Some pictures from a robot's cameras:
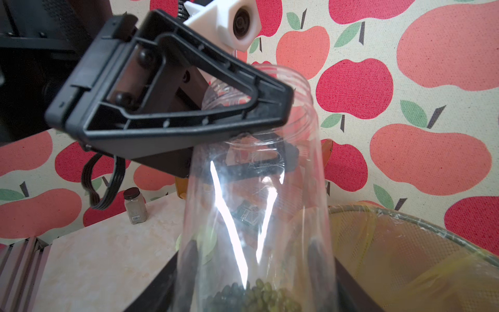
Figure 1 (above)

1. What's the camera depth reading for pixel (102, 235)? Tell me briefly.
The distance between the lens and pixel (102, 235) is 53.6 cm.
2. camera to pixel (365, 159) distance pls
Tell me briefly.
The distance from the camera to pixel (365, 159) is 46.7 cm.
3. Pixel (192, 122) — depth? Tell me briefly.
Pixel (192, 122) has a depth from the camera of 6.6 cm.
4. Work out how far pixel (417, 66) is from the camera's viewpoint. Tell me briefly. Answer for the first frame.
The distance from the camera to pixel (417, 66) is 35.9 cm.
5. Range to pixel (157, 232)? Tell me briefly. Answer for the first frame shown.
Relative to the camera, pixel (157, 232) sits at a depth of 54.4 cm.
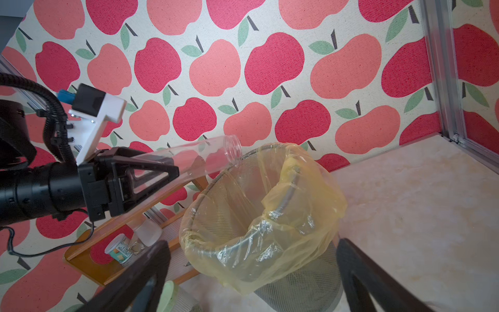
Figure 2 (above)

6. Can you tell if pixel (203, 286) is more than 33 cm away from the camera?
yes
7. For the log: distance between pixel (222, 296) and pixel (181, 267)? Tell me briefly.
The direct distance between pixel (222, 296) and pixel (181, 267) works out to 23.7 cm.
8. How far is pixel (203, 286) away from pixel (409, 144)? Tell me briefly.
A straight line from pixel (203, 286) to pixel (409, 144) would be 74.1 cm long.
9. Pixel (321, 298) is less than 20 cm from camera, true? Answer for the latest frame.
no
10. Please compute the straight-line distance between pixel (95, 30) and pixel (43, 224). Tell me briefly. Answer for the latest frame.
Straight-line distance, pixel (95, 30) to pixel (43, 224): 64.0 cm.
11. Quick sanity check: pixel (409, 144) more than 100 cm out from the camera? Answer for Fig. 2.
no
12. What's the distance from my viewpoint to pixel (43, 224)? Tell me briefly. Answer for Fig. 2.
Relative to the camera, pixel (43, 224) sits at a depth of 60.3 cm.
